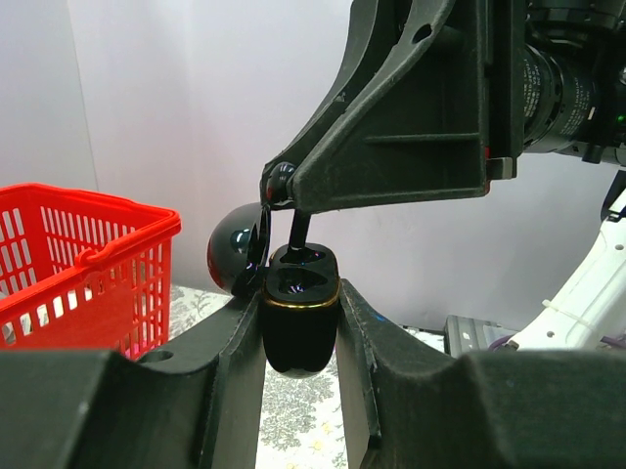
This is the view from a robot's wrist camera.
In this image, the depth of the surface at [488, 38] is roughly 14.7 centimeters.
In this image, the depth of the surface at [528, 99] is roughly 17.6 centimeters.
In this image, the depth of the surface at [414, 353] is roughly 7.6 centimeters.
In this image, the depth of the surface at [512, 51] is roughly 15.0 centimeters.
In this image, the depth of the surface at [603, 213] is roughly 43.0 centimeters.
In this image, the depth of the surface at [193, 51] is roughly 64.9 centimeters.
